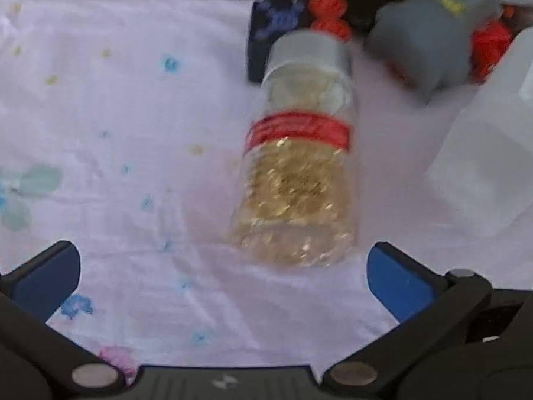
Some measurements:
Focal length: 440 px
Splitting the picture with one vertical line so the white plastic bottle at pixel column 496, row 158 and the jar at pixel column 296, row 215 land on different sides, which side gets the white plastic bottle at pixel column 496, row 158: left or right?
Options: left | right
right
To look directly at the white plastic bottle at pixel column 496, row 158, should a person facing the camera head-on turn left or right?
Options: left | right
left
